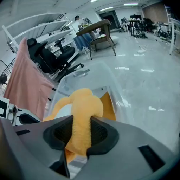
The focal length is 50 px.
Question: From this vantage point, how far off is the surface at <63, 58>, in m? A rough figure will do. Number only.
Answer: 0.51

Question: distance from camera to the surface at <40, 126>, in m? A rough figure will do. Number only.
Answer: 0.04

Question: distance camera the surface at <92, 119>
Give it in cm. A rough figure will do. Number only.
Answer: 9

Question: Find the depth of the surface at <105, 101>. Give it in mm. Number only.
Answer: 365

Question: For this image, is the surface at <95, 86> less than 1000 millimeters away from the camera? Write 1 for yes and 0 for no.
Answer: 1

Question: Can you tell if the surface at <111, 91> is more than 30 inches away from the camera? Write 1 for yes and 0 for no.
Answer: 0

